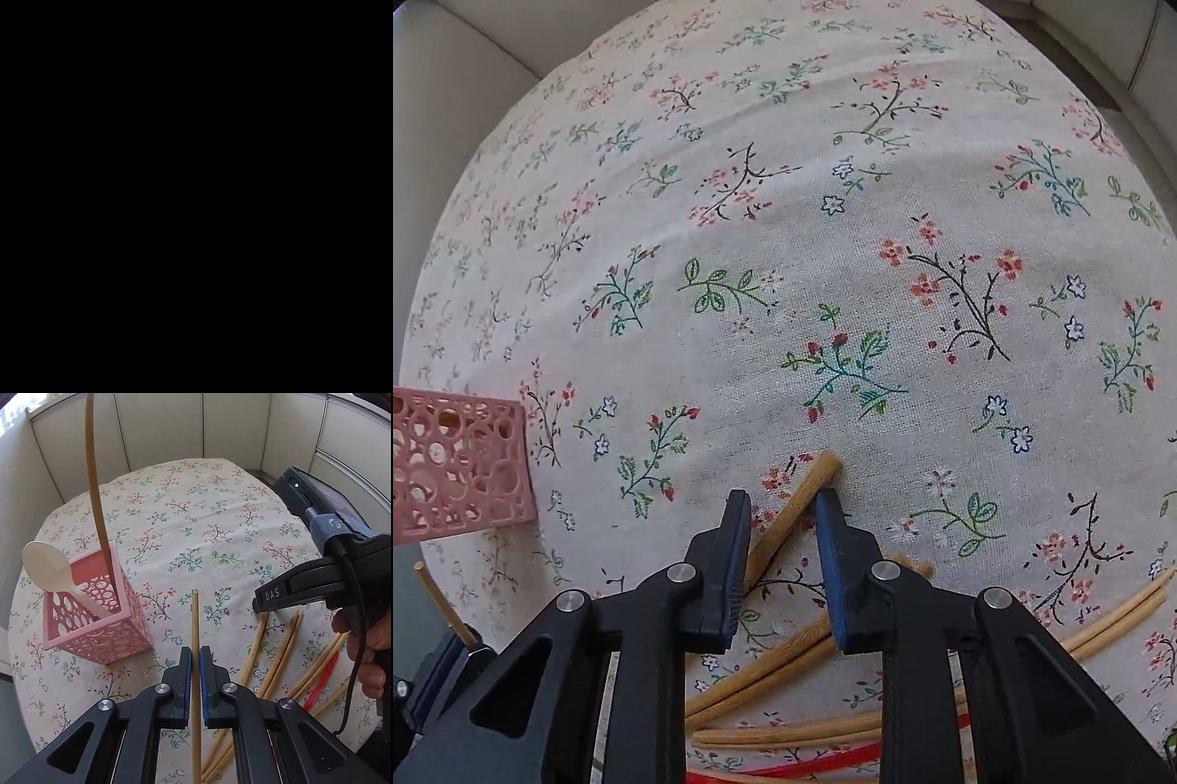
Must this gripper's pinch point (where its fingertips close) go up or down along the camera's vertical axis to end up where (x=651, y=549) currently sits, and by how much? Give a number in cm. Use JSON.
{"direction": "down", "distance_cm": 2.6}

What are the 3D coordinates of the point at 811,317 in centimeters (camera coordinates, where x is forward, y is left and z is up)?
(13.4, -1.0, 2.8)

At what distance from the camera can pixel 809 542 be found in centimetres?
12.6

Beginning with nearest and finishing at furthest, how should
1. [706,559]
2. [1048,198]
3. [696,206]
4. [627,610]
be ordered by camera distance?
[627,610] < [706,559] < [1048,198] < [696,206]

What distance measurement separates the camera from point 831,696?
115 mm

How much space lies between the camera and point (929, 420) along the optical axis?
0.391 feet

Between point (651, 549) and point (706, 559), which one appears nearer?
point (706, 559)

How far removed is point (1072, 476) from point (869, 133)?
0.17 meters

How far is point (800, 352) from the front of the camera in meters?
0.13

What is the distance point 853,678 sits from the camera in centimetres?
11.4

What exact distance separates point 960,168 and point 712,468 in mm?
161

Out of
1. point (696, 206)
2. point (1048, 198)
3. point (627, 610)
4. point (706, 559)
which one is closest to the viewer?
point (627, 610)

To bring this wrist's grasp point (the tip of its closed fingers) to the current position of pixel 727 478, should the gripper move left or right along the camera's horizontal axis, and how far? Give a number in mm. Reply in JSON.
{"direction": "left", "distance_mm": 23}

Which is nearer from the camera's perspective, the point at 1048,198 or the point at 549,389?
the point at 1048,198

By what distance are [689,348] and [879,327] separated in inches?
2.95

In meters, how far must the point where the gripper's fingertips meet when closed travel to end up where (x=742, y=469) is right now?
0.02

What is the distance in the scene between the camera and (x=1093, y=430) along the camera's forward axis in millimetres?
100

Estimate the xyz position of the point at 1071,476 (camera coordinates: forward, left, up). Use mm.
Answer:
(102, -103, -29)

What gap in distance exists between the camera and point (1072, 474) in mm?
102

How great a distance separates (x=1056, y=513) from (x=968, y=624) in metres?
0.07

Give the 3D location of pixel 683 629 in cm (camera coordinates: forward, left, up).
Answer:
(6.6, 2.2, -5.1)

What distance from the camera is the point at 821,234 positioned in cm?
13.7

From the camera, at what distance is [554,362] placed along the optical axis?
170 mm

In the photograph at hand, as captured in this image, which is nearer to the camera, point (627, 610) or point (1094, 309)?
point (627, 610)

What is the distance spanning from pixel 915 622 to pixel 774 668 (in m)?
0.10

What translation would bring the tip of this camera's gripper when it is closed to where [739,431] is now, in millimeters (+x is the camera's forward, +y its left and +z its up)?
(10, 18, 27)

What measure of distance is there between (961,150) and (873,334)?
0.10m
